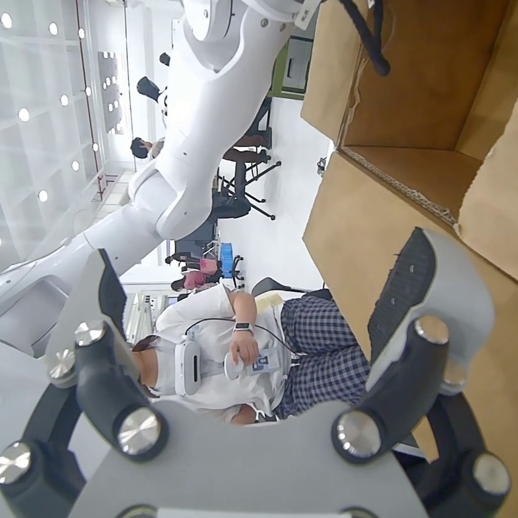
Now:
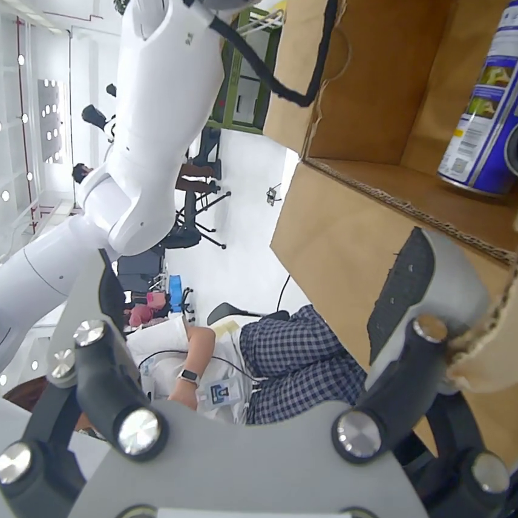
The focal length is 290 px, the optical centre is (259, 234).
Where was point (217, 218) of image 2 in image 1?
[267, 188]
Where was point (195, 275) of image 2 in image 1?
[244, 244]
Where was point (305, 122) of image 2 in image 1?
[342, 107]
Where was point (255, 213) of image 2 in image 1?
[304, 184]
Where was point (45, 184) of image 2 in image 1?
[109, 154]
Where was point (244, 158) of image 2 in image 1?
[295, 126]
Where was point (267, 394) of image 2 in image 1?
[305, 369]
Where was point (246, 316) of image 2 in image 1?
[289, 291]
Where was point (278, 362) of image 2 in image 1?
[317, 340]
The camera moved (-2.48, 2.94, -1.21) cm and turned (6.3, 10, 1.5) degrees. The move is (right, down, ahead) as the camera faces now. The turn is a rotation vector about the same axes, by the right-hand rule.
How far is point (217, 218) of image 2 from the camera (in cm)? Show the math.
In image 1: (267, 188)
Lens distortion: small
Corrected for the turn = (267, 188) rotated by (-6.3, -10, -1.5) degrees = (215, 220)
Disparity in x = 215 - 217 = -2 px, too small to triangulate
Depth by eye: about 331.2 cm
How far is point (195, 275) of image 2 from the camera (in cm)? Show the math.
In image 1: (244, 244)
Lens distortion: small
Corrected for the turn = (244, 244) rotated by (-6.3, -10, -1.5) degrees = (192, 278)
Disparity in x = 192 - 195 = -3 px, too small to triangulate
Depth by eye: about 414.8 cm
